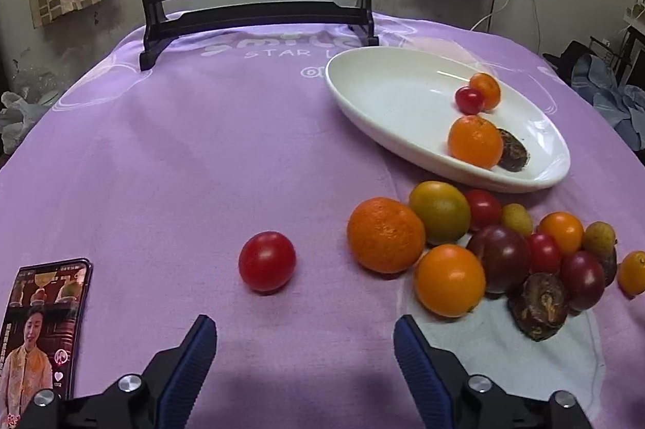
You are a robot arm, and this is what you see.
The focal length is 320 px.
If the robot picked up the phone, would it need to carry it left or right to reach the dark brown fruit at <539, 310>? right
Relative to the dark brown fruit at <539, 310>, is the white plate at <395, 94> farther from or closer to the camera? farther
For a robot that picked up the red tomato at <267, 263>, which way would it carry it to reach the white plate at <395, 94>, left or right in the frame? right
